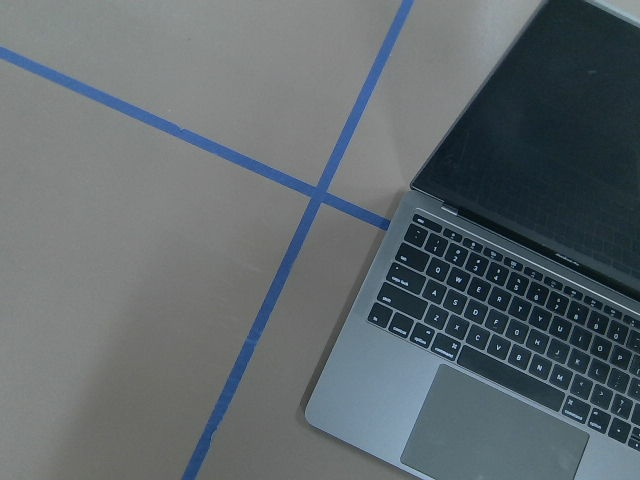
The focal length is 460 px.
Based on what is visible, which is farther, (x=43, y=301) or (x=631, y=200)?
(x=43, y=301)

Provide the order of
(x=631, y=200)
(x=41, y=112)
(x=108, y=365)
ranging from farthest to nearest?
1. (x=41, y=112)
2. (x=108, y=365)
3. (x=631, y=200)

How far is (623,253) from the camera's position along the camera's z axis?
0.37 metres

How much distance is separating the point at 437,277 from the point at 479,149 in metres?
0.12

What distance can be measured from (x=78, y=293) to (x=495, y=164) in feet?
1.14

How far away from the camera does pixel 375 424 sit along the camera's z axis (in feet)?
1.24

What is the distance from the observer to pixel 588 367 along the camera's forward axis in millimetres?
396

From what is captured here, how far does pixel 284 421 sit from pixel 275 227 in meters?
0.16

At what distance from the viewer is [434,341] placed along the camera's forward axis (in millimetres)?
391

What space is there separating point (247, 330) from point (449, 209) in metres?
0.20

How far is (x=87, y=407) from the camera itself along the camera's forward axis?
0.37 m

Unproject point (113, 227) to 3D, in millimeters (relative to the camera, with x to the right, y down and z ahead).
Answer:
(-175, -12, 393)

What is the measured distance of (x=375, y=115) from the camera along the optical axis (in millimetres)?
420

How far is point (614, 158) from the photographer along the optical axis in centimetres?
29.2

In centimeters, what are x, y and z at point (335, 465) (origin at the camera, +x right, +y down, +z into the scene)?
(1.3, 18.1, 37.6)

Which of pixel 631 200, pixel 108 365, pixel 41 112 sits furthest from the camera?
pixel 41 112

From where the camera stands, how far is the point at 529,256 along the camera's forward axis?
408 millimetres

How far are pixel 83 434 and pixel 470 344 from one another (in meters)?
0.32

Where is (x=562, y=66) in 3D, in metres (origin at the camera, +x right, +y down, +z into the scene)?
(0.130, -0.094, 0.248)

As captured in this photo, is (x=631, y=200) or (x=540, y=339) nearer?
(x=631, y=200)

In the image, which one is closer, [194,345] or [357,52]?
[194,345]

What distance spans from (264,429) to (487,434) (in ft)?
0.60

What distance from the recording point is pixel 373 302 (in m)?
0.39
